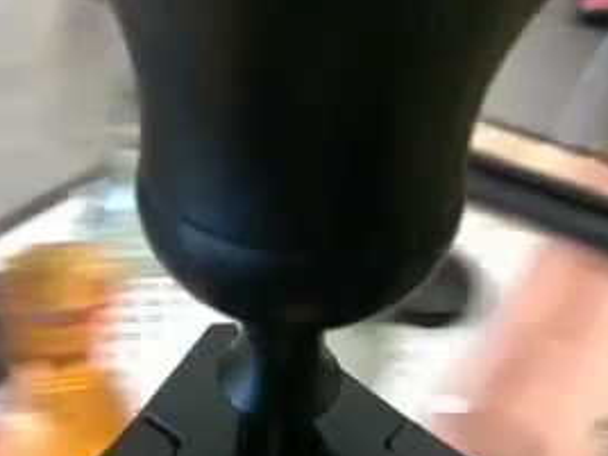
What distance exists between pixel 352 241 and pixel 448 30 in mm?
20

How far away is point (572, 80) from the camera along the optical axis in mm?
3288

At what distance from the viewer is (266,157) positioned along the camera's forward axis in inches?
2.43

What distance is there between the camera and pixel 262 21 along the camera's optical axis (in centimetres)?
5.3

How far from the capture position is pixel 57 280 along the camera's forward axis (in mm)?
205

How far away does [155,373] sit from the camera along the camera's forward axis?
0.311 metres

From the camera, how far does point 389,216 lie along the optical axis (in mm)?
67

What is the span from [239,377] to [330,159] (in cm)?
3.2

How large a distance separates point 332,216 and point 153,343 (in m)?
0.273

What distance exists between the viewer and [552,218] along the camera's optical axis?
703 millimetres

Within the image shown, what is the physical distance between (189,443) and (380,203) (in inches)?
1.12

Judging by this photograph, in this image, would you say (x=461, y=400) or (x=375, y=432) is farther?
(x=461, y=400)

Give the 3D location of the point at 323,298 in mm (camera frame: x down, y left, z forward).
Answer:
(7, -2, 70)

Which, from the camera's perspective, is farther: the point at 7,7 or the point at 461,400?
the point at 7,7

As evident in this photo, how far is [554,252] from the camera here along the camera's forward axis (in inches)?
26.82

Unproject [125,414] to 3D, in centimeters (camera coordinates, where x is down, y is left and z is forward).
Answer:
(6.3, 6.0, 24.3)

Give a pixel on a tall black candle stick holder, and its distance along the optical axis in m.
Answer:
[325, 66], 0.056 m

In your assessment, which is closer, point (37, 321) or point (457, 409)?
point (37, 321)
